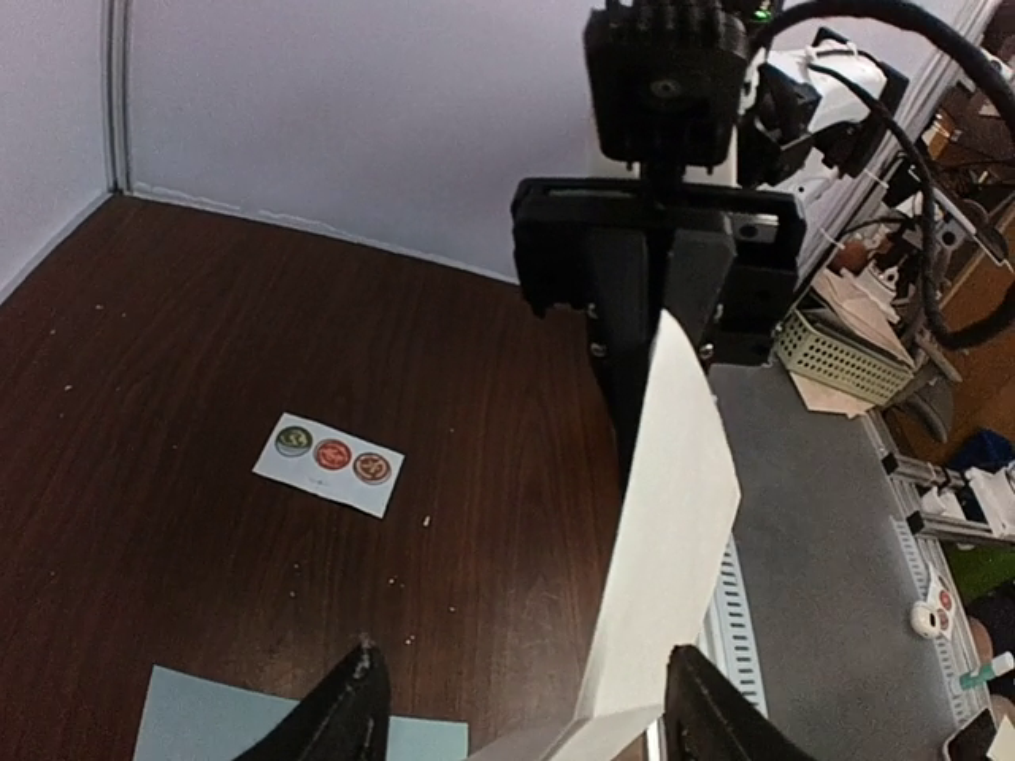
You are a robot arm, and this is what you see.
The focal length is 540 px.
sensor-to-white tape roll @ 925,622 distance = 48.7 centimeters.
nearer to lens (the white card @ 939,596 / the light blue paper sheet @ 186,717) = The light blue paper sheet.
